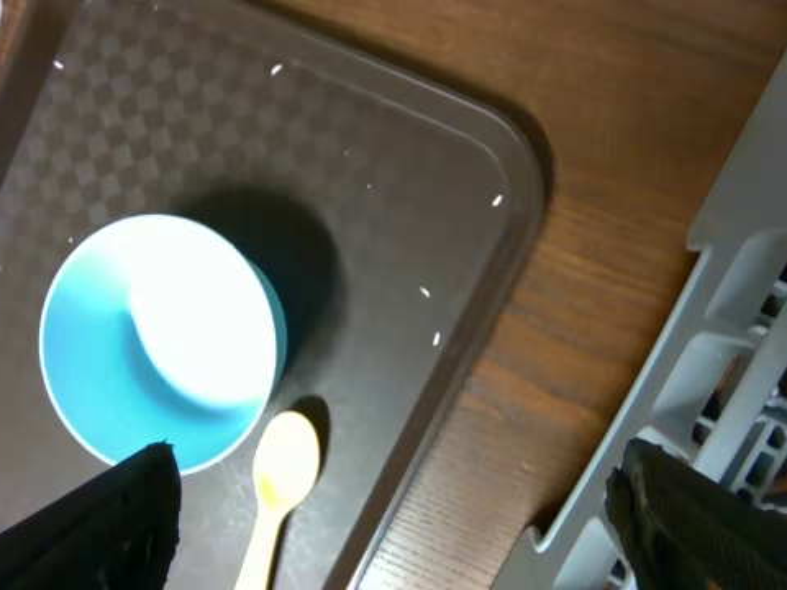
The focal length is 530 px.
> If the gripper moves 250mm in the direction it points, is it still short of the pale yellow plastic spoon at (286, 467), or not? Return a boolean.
False
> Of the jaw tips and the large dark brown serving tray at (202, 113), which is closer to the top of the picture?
The large dark brown serving tray at (202, 113) is nearer the top of the picture than the jaw tips.
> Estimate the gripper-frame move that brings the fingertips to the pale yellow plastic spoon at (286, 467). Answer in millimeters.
The fingertips will meet the pale yellow plastic spoon at (286, 467) after a gripper-frame move of 54mm to the left, 125mm down and 139mm forward.
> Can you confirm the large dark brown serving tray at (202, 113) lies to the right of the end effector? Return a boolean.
False
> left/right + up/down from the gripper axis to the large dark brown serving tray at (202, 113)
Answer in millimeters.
In gripper coordinates, pointing the fingers straight at the large dark brown serving tray at (202, 113) calls for a shift of 103mm to the left and 40mm up.
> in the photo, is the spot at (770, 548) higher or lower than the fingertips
The spot at (770, 548) is lower in the photo.
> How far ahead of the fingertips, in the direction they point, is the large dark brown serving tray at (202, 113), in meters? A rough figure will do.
Roughly 0.23m ahead of the tips.
